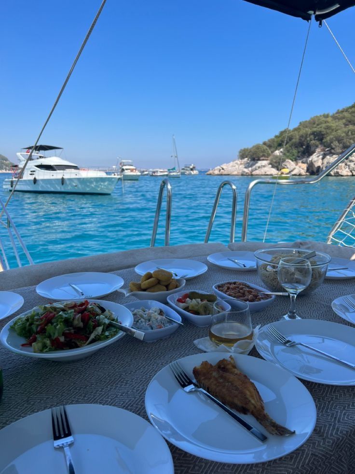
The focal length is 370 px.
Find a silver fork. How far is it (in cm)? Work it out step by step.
Location: (196, 388)
Edge pixels: (169, 366), (265, 440)
Size in pixels = √((265 - 169)² + (440 - 366)²) = 121 px
Actual size ≈ 20.1 cm
Depth = focal length · actual size / size in pixels = 370 · 20.1 / 121 = 61.5 cm
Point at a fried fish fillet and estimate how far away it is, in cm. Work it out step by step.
Location: (236, 391)
Edge pixels: (201, 363), (291, 434)
Size in pixels = √((291 - 201)² + (434 - 363)²) = 115 px
Actual size ≈ 17.9 cm
Depth = focal length · actual size / size in pixels = 370 · 17.9 / 115 = 57.6 cm
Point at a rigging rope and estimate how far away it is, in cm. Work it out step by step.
Location: (287, 132)
Edge pixels: (264, 240), (310, 20)
Size in pixels = √((310 - 264)² + (240 - 20)²) = 225 px
Actual size ≈ 174.2 cm
Depth = focal length · actual size / size in pixels = 370 · 174.2 / 225 = 286.5 cm
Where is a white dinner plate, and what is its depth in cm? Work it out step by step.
Location: (217, 424)
Edge pixels: (146, 410), (316, 416)
Size in pixels = √((316 - 146)² + (416 - 410)²) = 170 px
Actual size ≈ 25.3 cm
Depth = focal length · actual size / size in pixels = 370 · 25.3 / 170 = 55.1 cm
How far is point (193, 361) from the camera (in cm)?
66.4
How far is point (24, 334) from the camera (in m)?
0.74
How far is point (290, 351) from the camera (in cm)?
74.8
